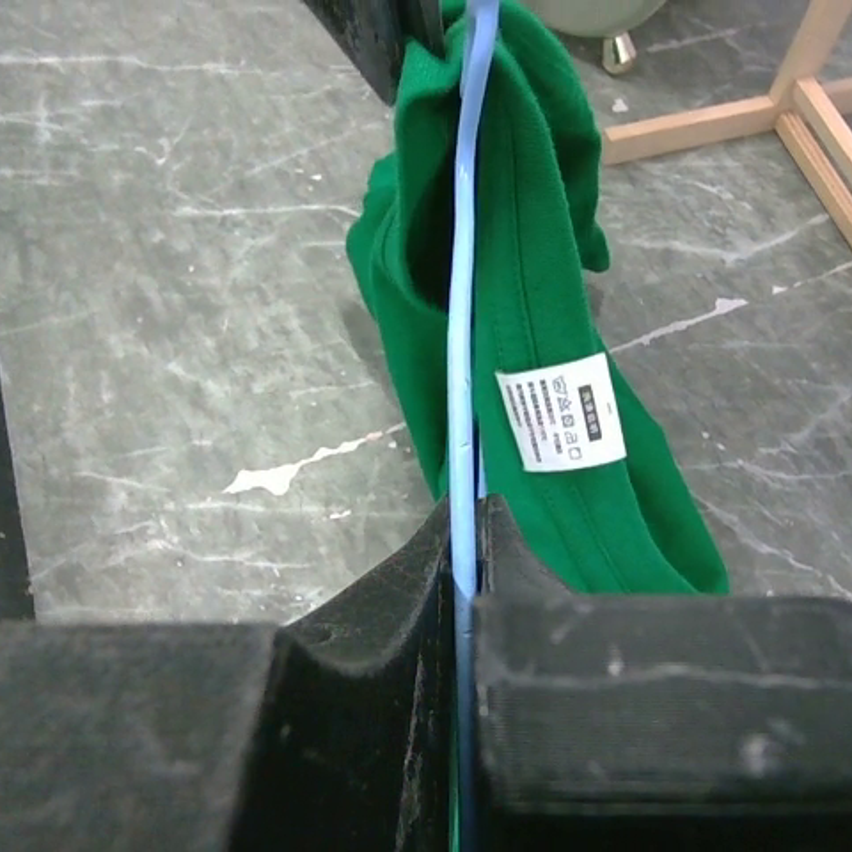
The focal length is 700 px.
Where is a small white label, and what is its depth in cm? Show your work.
Location: (561, 407)
Edges: (512, 426), (615, 406)
Span in the image = sqrt((615 - 512)^2 + (426 - 406)^2) = 105 px
True span ≈ 2.9 cm
Distance from the camera = focal length * true span / span in the image = 700 * 2.9 / 105 = 19.3 cm
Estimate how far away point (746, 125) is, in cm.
48.7
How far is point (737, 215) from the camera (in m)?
0.465
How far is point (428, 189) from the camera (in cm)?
15.8
